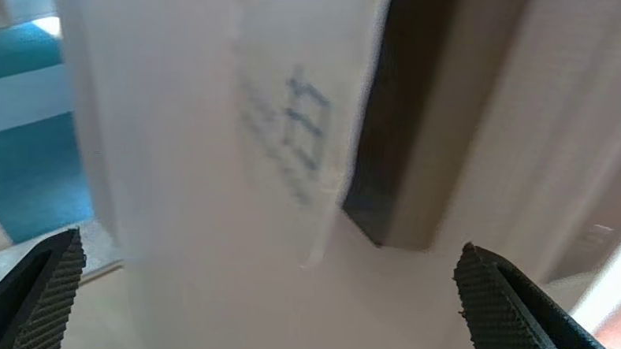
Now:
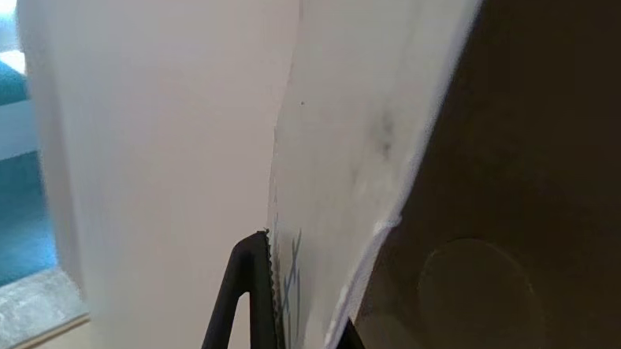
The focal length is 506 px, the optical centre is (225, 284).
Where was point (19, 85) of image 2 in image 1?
[54, 49]
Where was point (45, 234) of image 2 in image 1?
[80, 188]
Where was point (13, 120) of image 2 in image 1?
[51, 83]
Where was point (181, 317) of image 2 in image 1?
[192, 224]
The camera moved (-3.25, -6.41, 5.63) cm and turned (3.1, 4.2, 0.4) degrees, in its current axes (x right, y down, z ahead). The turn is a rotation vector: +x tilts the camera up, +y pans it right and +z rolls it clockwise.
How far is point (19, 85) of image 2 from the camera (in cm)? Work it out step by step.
In image 1: (54, 49)
Lens distortion: small
With the camera's turn undone = (54, 49) rotated by (-3.1, -4.2, -0.4) degrees = (15, 77)
Shift in y = 77 - 85 = -8 px, too small to triangulate
Depth ≈ 239.1 cm
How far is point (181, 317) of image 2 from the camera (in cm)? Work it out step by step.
In image 1: (192, 224)
Lens distortion: small
With the camera's turn undone = (192, 224) rotated by (-3.1, -4.2, -0.4) degrees = (154, 252)
Shift in y = 252 - 317 = -65 px
Pixels from centre = 252 - 284 = -32 px
Depth = (focal length × move down - pixels from centre × move ahead) / shift = (506 × (-6.41) - (-32) × 5.63) / (-65) = (-3243.46 - (-180.16)) / (-65) = -3063.3 / (-65) = 47.1 cm
